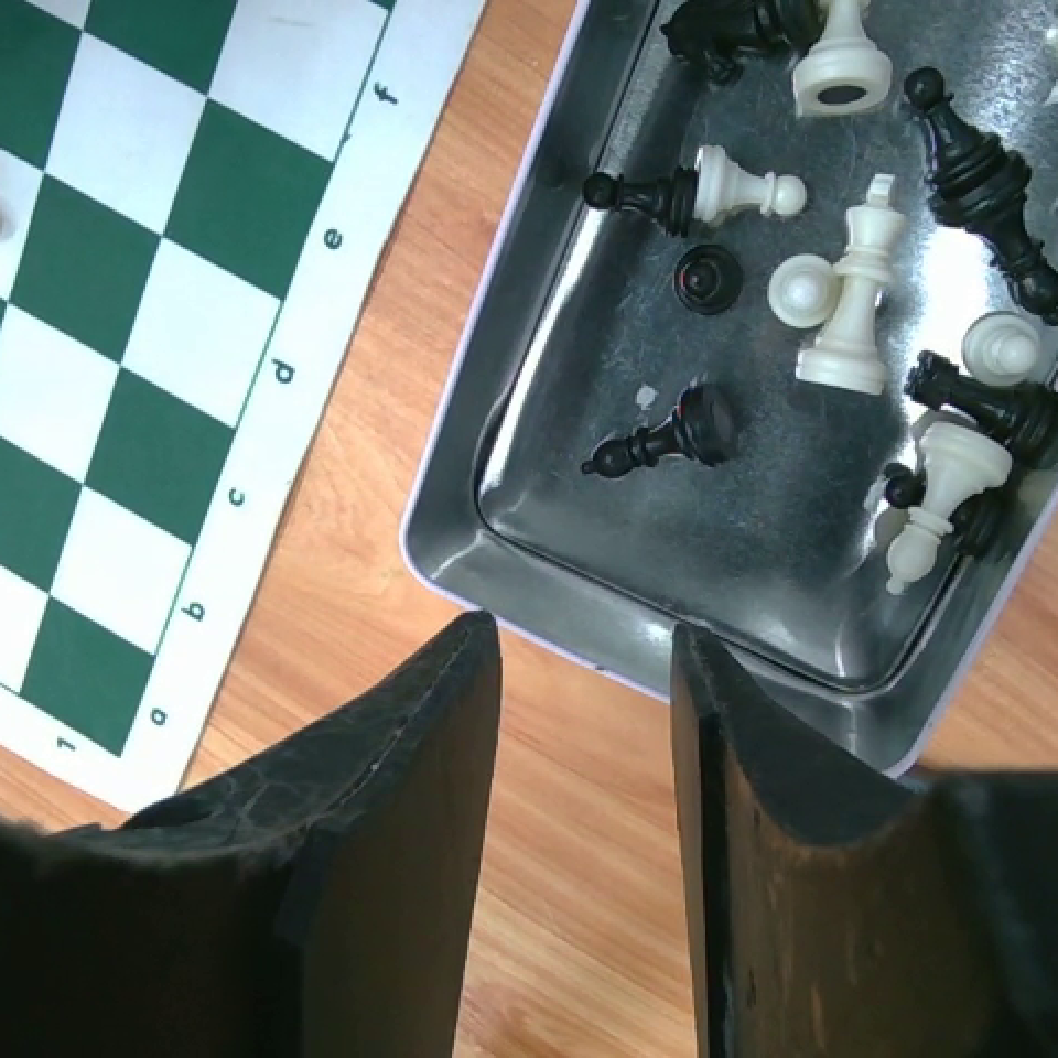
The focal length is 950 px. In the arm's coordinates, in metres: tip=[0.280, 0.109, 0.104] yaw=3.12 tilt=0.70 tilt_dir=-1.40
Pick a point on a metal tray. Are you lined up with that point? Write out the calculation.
Metal tray: at (728, 549)
Going straight down, the gripper lands at: (656, 527)
Gap right in the image: about 0.017 m
Gap up in the image: about -0.006 m
Image right, in the arm's axes = (cos(yaw), sin(yaw)) = (cos(3.12), sin(3.12)) = (-1.000, 0.022)
Image up, in the arm's axes = (-sin(yaw), cos(yaw)) = (-0.022, -1.000)
Move = gap right * image right + gap up * image up = 0.017 * (-1.000, 0.022) + (-0.006) * (-0.022, -1.000) = (-0.017, 0.006) m
Goal = tip + move = (0.280, 0.109) + (-0.017, 0.006) = (0.263, 0.115) m
Distance to move = sqrt((-0.017)^2 + 0.006^2) = 0.018 m
Lined up (within 0.02 m)? 0.018 < 0.02, so yes
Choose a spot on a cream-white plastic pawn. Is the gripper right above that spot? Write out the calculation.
Cream-white plastic pawn: at (962, 457)
Going straight down, the gripper lands at: (656, 527)
Gap right in the image: about 0.068 m
Gap up in the image: about 0.020 m
Image right, in the arm's axes = (cos(yaw), sin(yaw)) = (cos(3.12), sin(3.12)) = (-1.000, 0.022)
Image up, in the arm's axes = (-sin(yaw), cos(yaw)) = (-0.022, -1.000)
Move = gap right * image right + gap up * image up = 0.068 * (-1.000, 0.022) + 0.020 * (-0.022, -1.000) = (-0.068, -0.019) m
Goal = tip + move = (0.280, 0.109) + (-0.068, -0.019) = (0.212, 0.090) m
Distance to move = sqrt((-0.068)^2 + (-0.019)^2) = 0.071 m
Lined up (within 0.02 m)? 0.071 >= 0.02, so no
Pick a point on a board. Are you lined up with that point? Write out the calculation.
Board: at (197, 131)
Going straight down, the gripper lands at: (656, 527)
Gap right in the image: about -0.115 m
Gap up in the image: about 0.099 m
Image right, in the arm's axes = (cos(yaw), sin(yaw)) = (cos(3.12), sin(3.12)) = (-1.000, 0.022)
Image up, in the arm's axes = (-sin(yaw), cos(yaw)) = (-0.022, -1.000)
Move = gap right * image right + gap up * image up = -0.115 * (-1.000, 0.022) + 0.099 * (-0.022, -1.000) = (0.113, -0.102) m
Goal = tip + move = (0.280, 0.109) + (0.113, -0.102) = (0.393, 0.007) m
Distance to move = sqrt(0.113^2 + (-0.102)^2) = 0.152 m
Lined up (within 0.02 m)? 0.152 >= 0.02, so no
